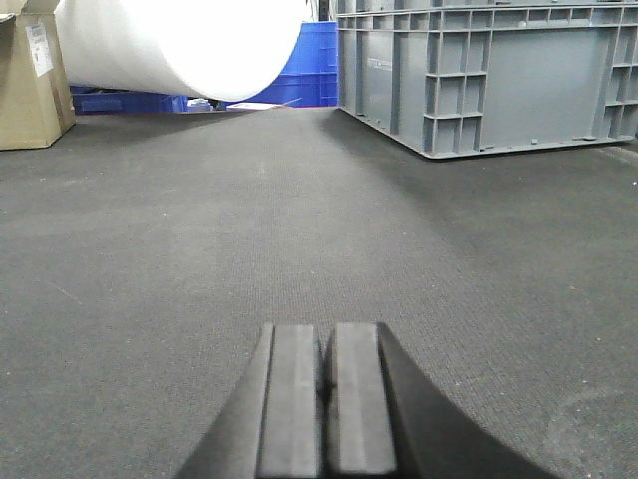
What depth would a depth sensor at the camera report for the spot at pixel column 160, row 194 (cm)?
=> 69.9
need distance the spot at pixel column 595, row 59 to the spot at pixel column 52, row 25
Report lengths in cm.
=> 105.0
Tell me how far into the scene the spot at pixel column 52, row 25 sits, measured from the camera. Report lengths in cm.
=> 105.1
I want to know how far the spot at pixel column 271, row 47 is from the camera. Report lengths in cm.
=> 127.1
